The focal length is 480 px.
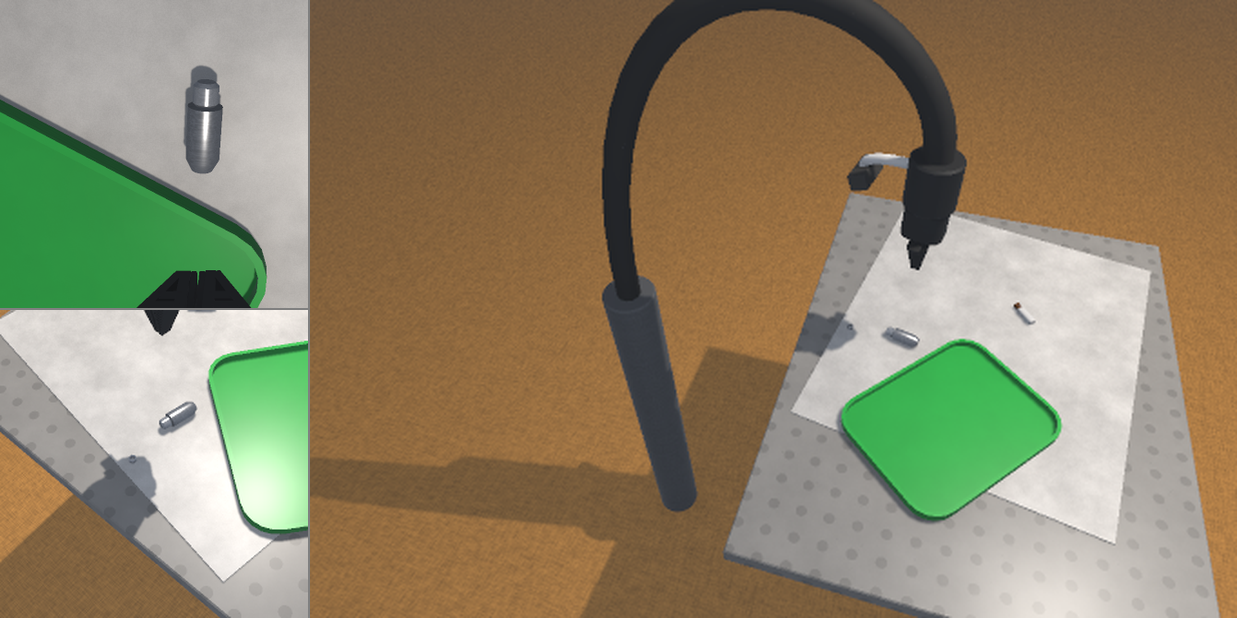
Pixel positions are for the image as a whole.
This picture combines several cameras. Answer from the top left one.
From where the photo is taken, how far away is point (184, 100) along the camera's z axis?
0.276 m

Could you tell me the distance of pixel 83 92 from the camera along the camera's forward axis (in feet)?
0.938

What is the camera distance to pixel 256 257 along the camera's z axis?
0.295m

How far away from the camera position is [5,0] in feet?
0.894

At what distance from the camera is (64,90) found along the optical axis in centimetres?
28.8

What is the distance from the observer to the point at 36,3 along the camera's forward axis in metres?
0.270

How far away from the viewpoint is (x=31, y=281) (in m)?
0.346

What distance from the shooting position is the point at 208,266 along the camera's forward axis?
316 millimetres

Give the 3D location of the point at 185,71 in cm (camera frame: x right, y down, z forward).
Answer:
(1.8, -4.7, 26.9)

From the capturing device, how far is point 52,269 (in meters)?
0.339
